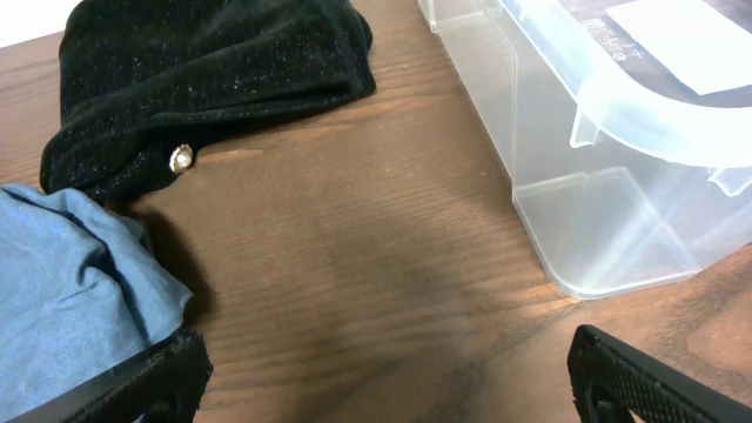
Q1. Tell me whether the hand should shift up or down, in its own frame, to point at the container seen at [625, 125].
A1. Up

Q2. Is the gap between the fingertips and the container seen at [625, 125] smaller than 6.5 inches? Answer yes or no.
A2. Yes

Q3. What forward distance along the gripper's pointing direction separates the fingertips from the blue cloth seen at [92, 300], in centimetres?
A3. About 7 centimetres

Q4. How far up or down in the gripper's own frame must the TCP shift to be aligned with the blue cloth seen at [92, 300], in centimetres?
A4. 4 centimetres down

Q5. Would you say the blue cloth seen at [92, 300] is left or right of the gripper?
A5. Left

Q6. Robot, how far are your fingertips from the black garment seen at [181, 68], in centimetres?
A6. About 26 centimetres

